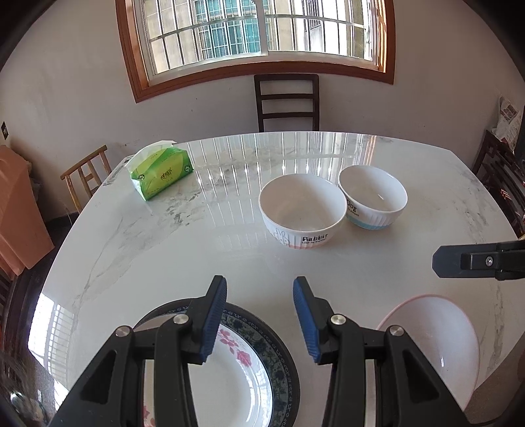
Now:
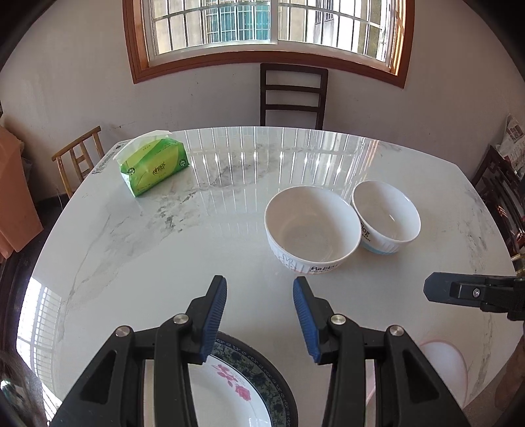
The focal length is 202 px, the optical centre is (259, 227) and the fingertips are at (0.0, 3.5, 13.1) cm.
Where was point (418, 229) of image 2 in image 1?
[405, 201]
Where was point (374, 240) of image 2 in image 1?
[362, 215]
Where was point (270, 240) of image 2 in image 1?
[265, 219]
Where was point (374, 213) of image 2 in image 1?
[362, 193]
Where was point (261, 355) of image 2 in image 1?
[261, 321]
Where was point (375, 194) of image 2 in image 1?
[362, 176]
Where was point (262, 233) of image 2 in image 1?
[261, 220]
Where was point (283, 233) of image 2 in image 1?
[279, 216]
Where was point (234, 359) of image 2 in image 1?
[236, 327]
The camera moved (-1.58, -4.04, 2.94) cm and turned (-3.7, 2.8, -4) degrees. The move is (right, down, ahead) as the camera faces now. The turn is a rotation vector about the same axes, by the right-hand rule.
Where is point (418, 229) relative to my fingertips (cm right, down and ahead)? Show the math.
Same point in image 1: (405, 201)
Lens distortion: too large to triangulate
Depth ~ 21.5 cm
Right of the camera ~ 22.1 cm
Down from the camera ~ 0.3 cm
From the fingertips = (right, down, depth) - fingertips = (22.1, 0.3, 21.5) - (0.0, 3.5, 13.1) = (22.1, -3.2, 8.4) cm
Between the fingers? no
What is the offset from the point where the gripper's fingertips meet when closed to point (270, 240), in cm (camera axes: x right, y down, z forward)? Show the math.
Same point in image 1: (265, 219)
Lens distortion: small
Without the rotation = (265, 219) rotated by (3.7, -2.8, 4) degrees = (256, 206)
Disparity in y = 206 - 240 = -34 px
Pixels from centre = 206 - 227 = -21 px
Depth = (focal length * move down - pixels from centre * move ahead) / disparity = (202 * (-4.04) - (-21) * 2.94) / (-34) = (-816.08 - (-61.74)) / (-34) = -754.34 / (-34) = 22.2 cm
Right of the camera = (x - centre x) * depth / focal length = (270 - 259) * 22.2 / 202 = 1.2 cm
Down from the camera = (y - centre y) * depth / focal length = (240 - 227) * 22.2 / 202 = 1.4 cm
From the fingertips = (right, down, depth) - fingertips = (1.2, 1.4, 22.2) - (0.0, 3.5, 13.1) = (1.2, -2.1, 9.1) cm
Between the fingers? no
